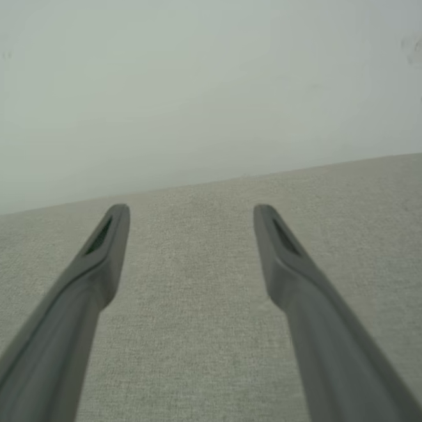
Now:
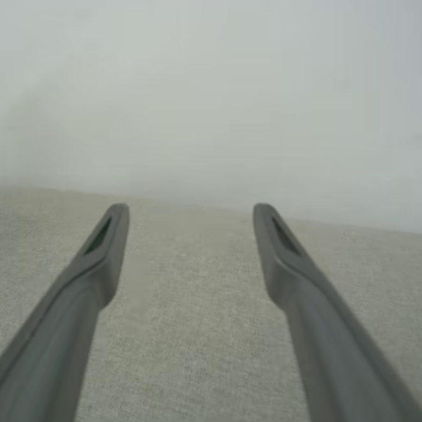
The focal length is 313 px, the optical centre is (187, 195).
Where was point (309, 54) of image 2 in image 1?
[205, 42]
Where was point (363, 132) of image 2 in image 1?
[268, 95]
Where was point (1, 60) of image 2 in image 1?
out of view
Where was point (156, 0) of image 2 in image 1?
[66, 26]
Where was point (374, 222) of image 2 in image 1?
[301, 167]
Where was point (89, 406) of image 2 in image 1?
hidden
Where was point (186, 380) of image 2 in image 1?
[140, 306]
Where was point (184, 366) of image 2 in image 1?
[138, 298]
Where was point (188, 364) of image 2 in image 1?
[141, 296]
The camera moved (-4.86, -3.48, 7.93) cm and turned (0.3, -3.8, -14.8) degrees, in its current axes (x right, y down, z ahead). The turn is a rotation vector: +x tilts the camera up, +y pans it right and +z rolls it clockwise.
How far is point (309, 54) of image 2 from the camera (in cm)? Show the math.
In image 1: (205, 42)
Lens distortion: small
Without the rotation = (205, 42) rotated by (-0.3, 3.8, 14.8) degrees = (264, 55)
Disparity in x = 264 - 309 = -45 px
Pixels from centre = 264 - 187 = 77 px
Depth = (focal length × move right - pixels from centre × move ahead) / disparity = (313 × (-4.86) - 77 × 7.93) / (-45) = (-1521.18 - 610.61) / (-45) = -2131.79 / (-45) = 47.4 cm
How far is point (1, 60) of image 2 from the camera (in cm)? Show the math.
In image 1: out of view, so can't triangulate
Depth by eye ≈ 61.6 cm
